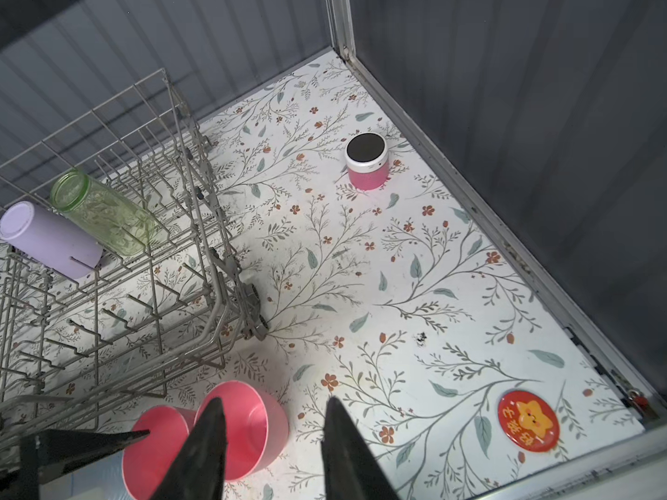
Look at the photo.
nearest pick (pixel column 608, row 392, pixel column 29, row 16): Pixel column 608, row 392.
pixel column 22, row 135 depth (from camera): 53 cm.
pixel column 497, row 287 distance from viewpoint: 41 cm.
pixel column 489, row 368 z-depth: 38 cm.
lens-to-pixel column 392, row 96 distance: 63 cm.
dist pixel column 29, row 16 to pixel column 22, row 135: 23 cm.
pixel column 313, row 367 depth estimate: 41 cm.
